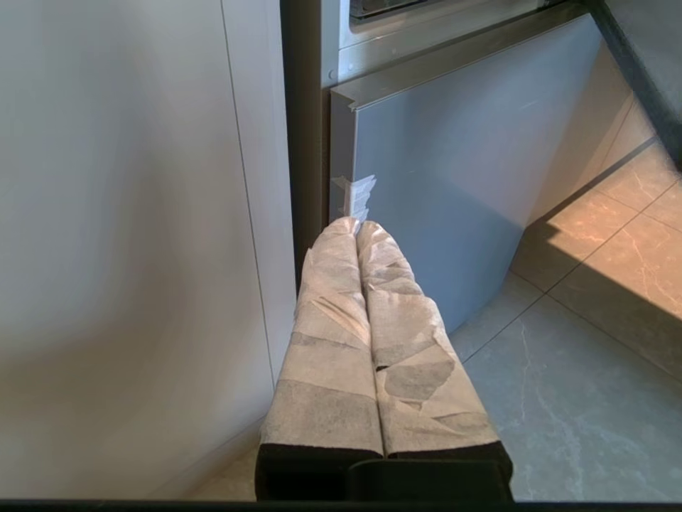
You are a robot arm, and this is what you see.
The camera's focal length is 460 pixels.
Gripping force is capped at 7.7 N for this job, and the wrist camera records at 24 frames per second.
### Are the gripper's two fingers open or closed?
Closed

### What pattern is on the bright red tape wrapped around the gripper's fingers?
The tape isn't red; it's pale beige.

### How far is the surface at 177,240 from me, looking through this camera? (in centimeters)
55.2 centimeters, roughly.

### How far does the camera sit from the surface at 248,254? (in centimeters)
Around 65.8 centimeters.

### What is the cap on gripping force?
7.7 N

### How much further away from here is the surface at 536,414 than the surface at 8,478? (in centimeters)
By about 54.9 centimeters.

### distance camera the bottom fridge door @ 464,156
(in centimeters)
I'd estimate 75.3 centimeters.

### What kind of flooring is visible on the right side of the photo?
Tiles with a marble-like pattern

